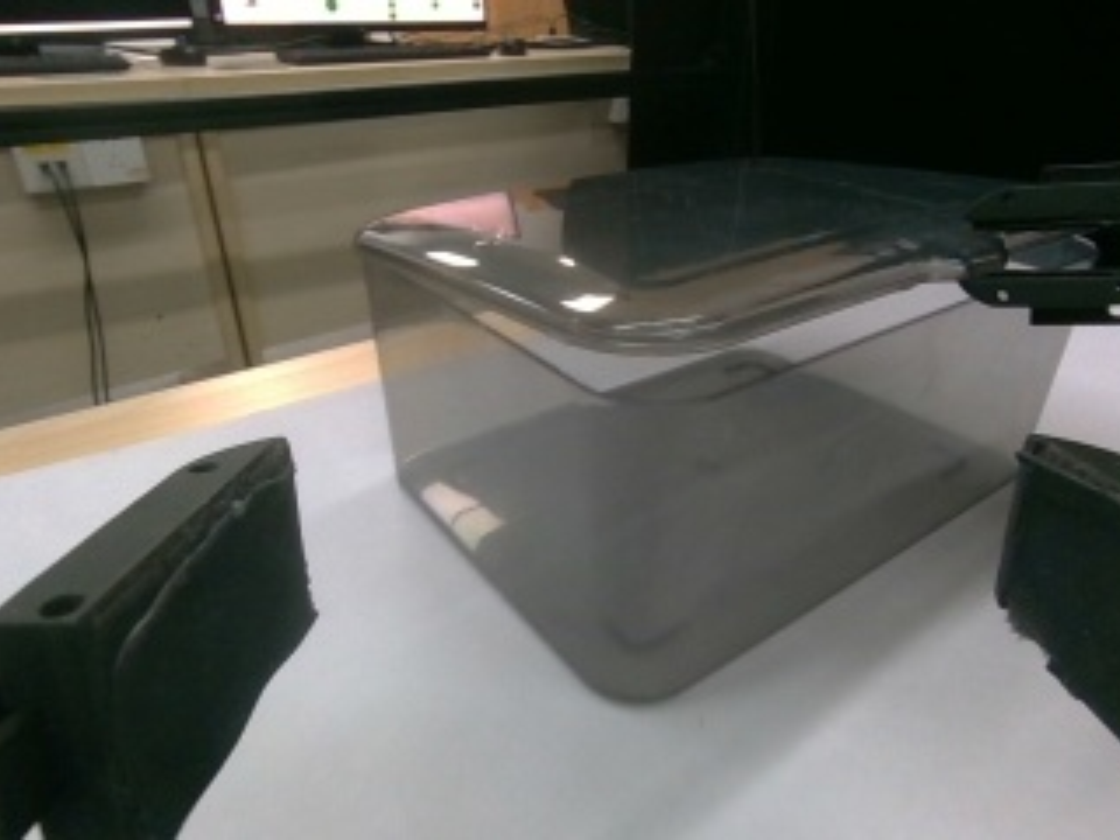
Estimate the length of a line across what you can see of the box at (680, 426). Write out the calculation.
Physical size ≈ 24.7 cm
Edge pixels: (401, 475), (1056, 362)
Size in the image = √((1056 - 401)² + (475 - 362)²) = 665 px
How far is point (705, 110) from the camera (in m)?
1.409
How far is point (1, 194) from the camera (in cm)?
112.0
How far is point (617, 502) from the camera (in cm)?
18.4
